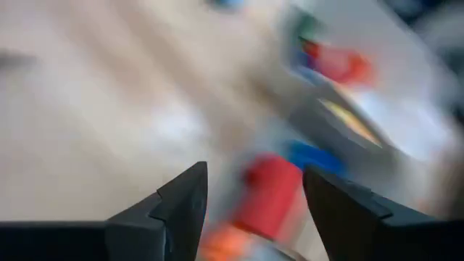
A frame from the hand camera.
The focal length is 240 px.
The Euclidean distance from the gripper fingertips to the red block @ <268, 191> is 8 cm.
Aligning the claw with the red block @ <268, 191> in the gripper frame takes 2 cm to the right and 5 cm down.
